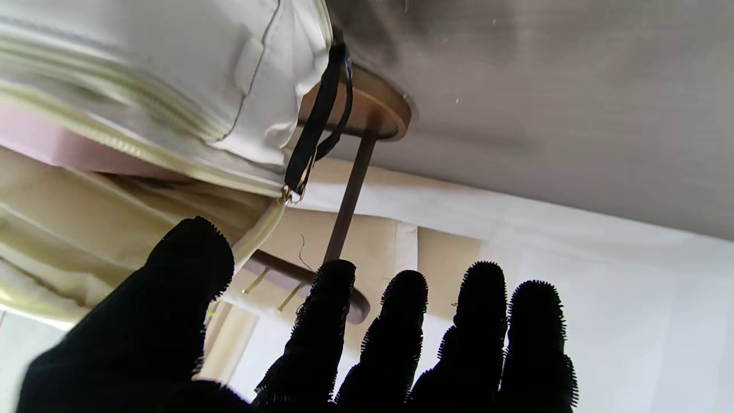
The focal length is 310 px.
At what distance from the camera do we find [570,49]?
4.94 inches

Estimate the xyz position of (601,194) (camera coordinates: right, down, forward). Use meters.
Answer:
(0.231, -0.024, 0.296)

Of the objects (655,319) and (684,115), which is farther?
(655,319)

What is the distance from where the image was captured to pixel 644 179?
0.226 metres

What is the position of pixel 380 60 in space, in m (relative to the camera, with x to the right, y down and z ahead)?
(0.013, -0.093, 0.184)

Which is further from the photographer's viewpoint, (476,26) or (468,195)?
(468,195)

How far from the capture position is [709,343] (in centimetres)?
32.0

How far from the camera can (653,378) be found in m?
0.331

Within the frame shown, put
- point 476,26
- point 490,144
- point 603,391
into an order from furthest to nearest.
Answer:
point 603,391
point 490,144
point 476,26

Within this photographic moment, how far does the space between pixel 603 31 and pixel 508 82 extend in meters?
0.053

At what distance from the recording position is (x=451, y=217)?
0.452 metres

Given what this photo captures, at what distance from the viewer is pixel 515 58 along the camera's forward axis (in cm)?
14.3

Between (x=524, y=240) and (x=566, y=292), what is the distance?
0.254ft

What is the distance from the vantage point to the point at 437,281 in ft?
1.447

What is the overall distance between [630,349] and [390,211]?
0.331 metres

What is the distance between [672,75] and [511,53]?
0.060 m

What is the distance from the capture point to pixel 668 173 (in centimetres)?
20.4
